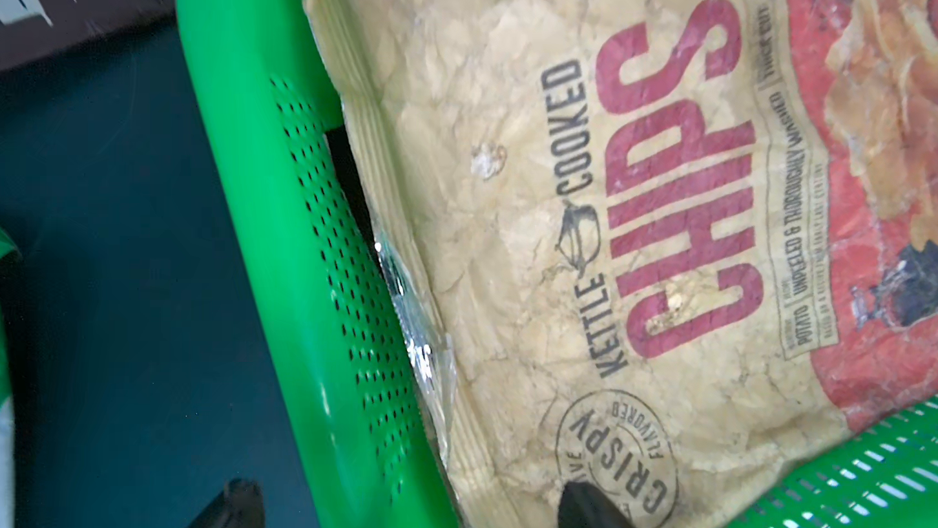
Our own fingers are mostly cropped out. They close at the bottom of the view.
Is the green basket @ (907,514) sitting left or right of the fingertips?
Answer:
I'm going with right.
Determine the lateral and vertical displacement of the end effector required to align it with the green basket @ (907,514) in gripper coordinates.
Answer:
It's 153 mm right and 37 mm down.
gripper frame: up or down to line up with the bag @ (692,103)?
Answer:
You'd move up.
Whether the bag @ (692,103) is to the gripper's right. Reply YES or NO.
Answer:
YES
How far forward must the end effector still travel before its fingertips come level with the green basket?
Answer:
Estimated 24 mm.
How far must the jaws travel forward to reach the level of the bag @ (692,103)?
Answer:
It's 81 mm.
